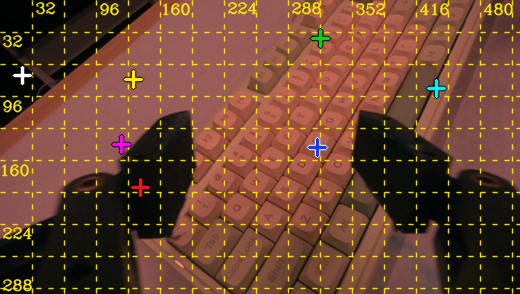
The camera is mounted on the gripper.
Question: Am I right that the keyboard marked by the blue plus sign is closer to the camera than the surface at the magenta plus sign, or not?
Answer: Yes.

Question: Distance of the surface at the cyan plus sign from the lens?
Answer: Around 180 millimeters.

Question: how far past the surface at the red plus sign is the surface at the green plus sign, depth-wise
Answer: Around 148 millimeters.

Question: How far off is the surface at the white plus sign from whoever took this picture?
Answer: Around 1271 millimeters.

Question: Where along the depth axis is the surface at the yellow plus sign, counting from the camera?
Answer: Around 319 millimeters.

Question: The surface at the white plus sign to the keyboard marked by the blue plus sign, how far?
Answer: Around 1653 millimeters.

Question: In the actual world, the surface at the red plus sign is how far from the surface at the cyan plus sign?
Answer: Around 193 millimeters.

